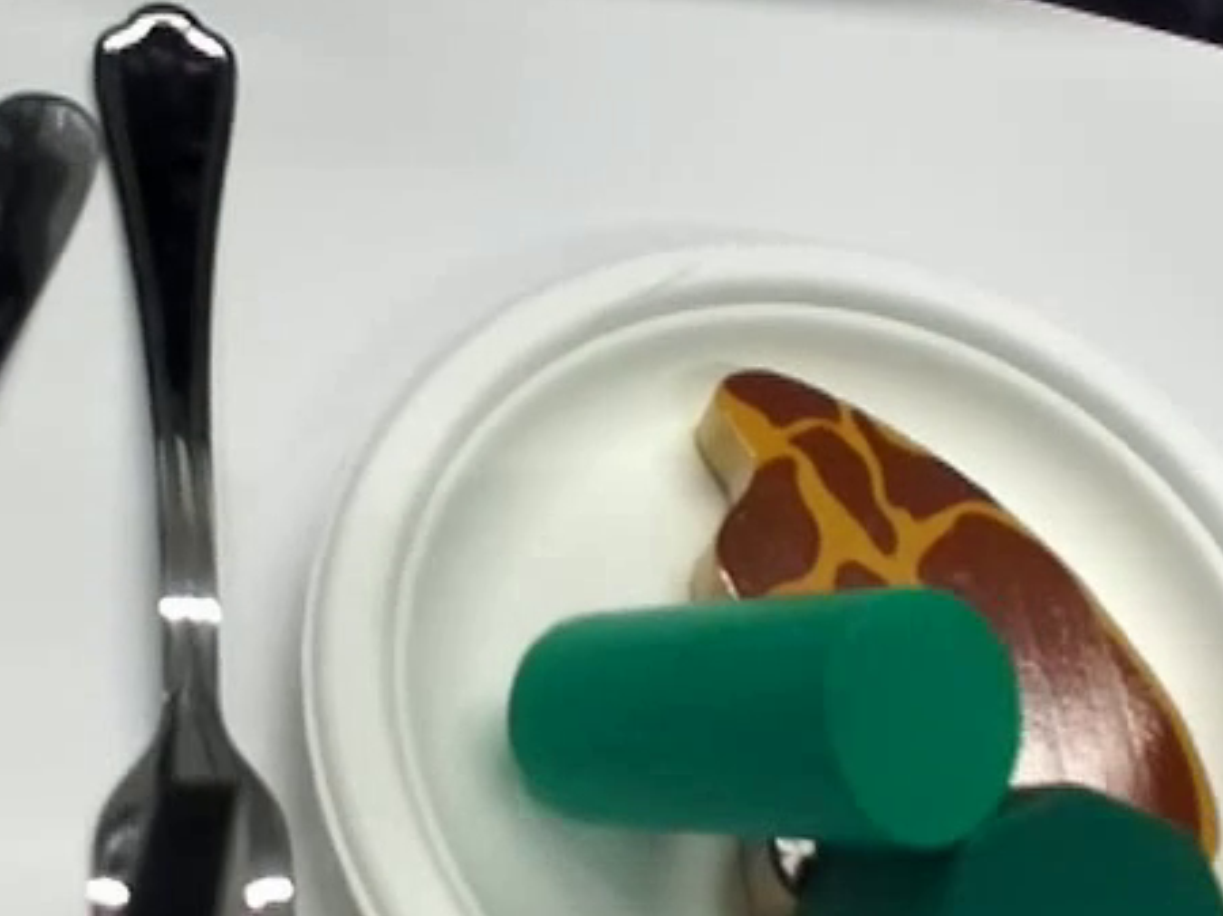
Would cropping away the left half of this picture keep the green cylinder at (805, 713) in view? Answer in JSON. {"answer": "yes"}
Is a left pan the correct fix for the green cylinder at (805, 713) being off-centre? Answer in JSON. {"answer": "no"}
